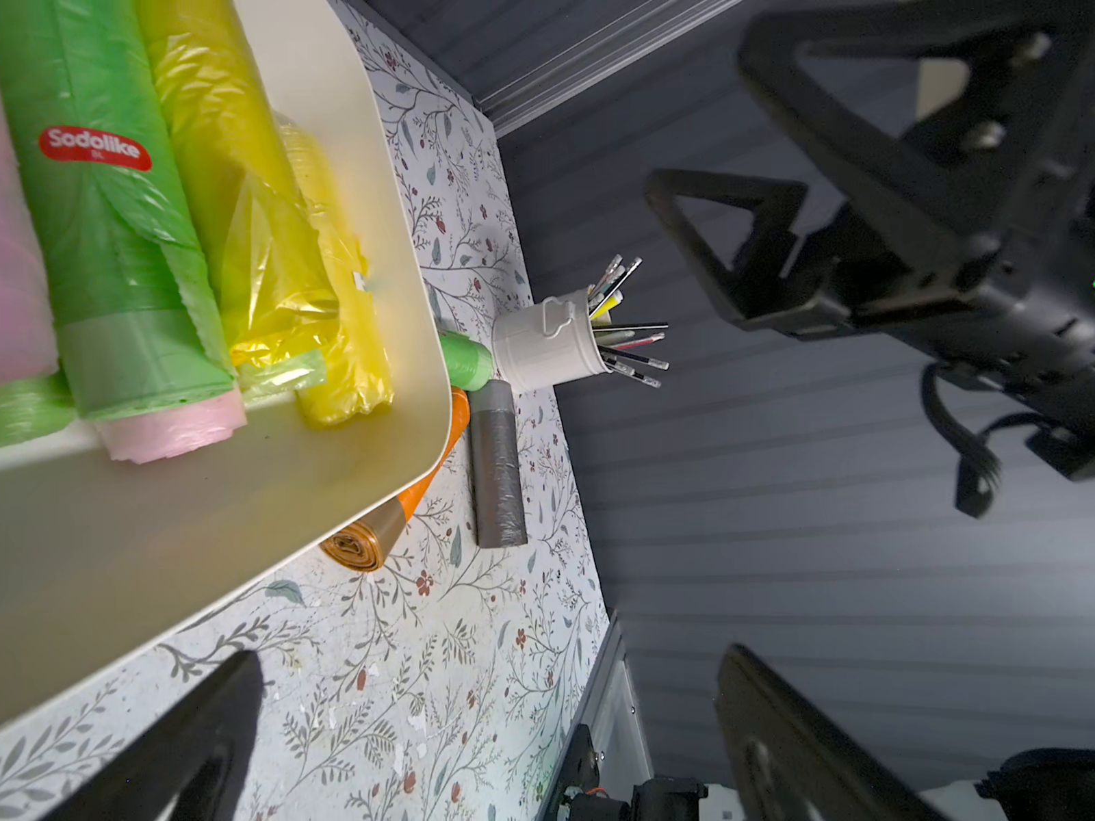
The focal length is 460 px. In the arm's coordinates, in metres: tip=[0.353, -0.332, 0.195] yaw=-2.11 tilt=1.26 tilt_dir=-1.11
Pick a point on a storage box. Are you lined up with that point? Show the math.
Storage box: pixel (18, 562)
Spot straight below the gripper: (91, 663)
Gap right in the image ~ -0.033 m
Gap up in the image ~ 0.030 m
Image right, in the arm's axes = (cos(yaw), sin(yaw)) = (cos(-2.11), sin(-2.11)) = (-0.513, -0.858)
Image up, in the arm's axes = (-sin(yaw), cos(yaw)) = (0.858, -0.513)
Move = gap right * image right + gap up * image up = -0.033 * (-0.513, -0.858) + 0.030 * (0.858, -0.513) = (0.043, 0.013) m
New position = tip + move = (0.353, -0.332) + (0.043, 0.013) = (0.396, -0.319) m
Length of the move = sqrt(0.043**2 + 0.013**2) = 0.045 m
Lined up (within 0.02 m)? 0.045 >= 0.02, so no
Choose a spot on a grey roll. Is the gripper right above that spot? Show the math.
Grey roll: pixel (493, 434)
Spot straight below the gripper: (91, 663)
Gap right in the image ~ 0.244 m
Gap up in the image ~ 0.171 m
Image right, in the arm's axes = (cos(yaw), sin(yaw)) = (cos(-2.11), sin(-2.11)) = (-0.513, -0.858)
Image up, in the arm's axes = (-sin(yaw), cos(yaw)) = (0.858, -0.513)
Move = gap right * image right + gap up * image up = 0.244 * (-0.513, -0.858) + 0.171 * (0.858, -0.513) = (0.022, -0.297) m
New position = tip + move = (0.353, -0.332) + (0.022, -0.297) = (0.375, -0.629) m
Length of the move = sqrt(0.022**2 + (-0.297)**2) = 0.298 m
Lined up (within 0.02 m)? 0.298 >= 0.02, so no
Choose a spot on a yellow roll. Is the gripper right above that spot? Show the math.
Yellow roll: pixel (274, 292)
Spot straight below the gripper: (91, 663)
Gap right in the image ~ -0.017 m, ignoring height (the point only appears right of the landing spot because of the viewpoint)
Gap up in the image ~ 0.114 m
Image right, in the arm's axes = (cos(yaw), sin(yaw)) = (cos(-2.11), sin(-2.11)) = (-0.513, -0.858)
Image up, in the arm's axes = (-sin(yaw), cos(yaw)) = (0.858, -0.513)
Move = gap right * image right + gap up * image up = -0.017 * (-0.513, -0.858) + 0.114 * (0.858, -0.513) = (0.107, -0.044) m
New position = tip + move = (0.353, -0.332) + (0.107, -0.044) = (0.460, -0.376) m
Length of the move = sqrt(0.107**2 + (-0.044)**2) = 0.116 m
Lined up (within 0.02 m)? 0.116 >= 0.02, so no
